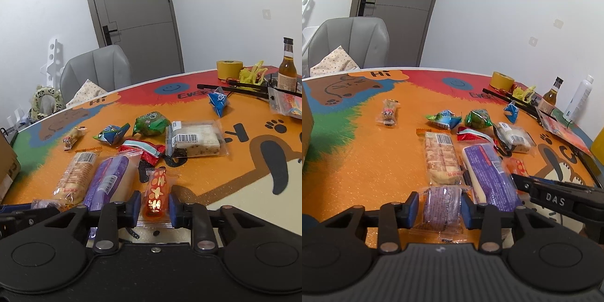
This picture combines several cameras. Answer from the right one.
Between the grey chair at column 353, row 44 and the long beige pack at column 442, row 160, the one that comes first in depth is the long beige pack.
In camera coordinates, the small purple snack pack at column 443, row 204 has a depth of 5.4 inches.
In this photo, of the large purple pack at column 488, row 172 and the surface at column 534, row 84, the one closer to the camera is the large purple pack at column 488, row 172.
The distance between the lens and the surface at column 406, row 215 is 3.8 inches.
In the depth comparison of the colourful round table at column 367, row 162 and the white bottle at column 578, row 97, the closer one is the colourful round table.
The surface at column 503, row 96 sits 18.7 inches from the camera.
